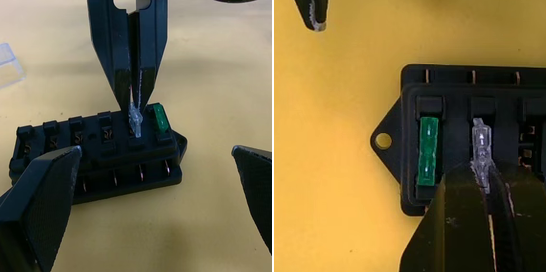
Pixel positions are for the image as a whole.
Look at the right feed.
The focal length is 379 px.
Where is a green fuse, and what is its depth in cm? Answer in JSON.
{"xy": [428, 149], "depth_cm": 10.4}
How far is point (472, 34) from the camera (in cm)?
13.2
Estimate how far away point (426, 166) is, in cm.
10.4
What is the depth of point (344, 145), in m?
0.128
